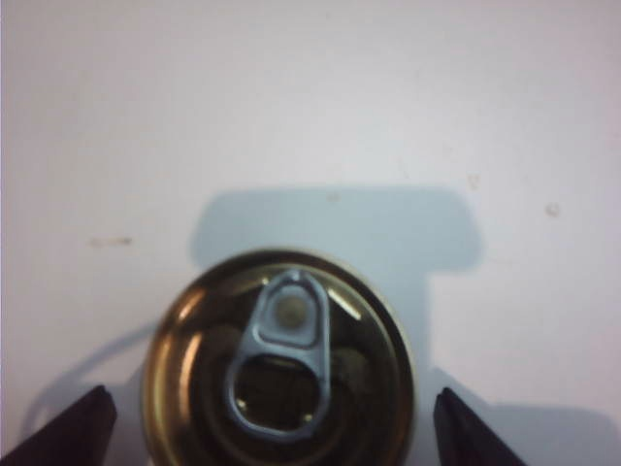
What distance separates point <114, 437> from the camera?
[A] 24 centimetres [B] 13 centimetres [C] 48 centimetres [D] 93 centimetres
B
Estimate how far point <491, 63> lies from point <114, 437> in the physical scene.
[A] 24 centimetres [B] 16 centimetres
B
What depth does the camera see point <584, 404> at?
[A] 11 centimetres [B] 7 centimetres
A
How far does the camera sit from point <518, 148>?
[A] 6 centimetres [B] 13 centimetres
B
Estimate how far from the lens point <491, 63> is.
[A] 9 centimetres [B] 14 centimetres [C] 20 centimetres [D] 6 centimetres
B
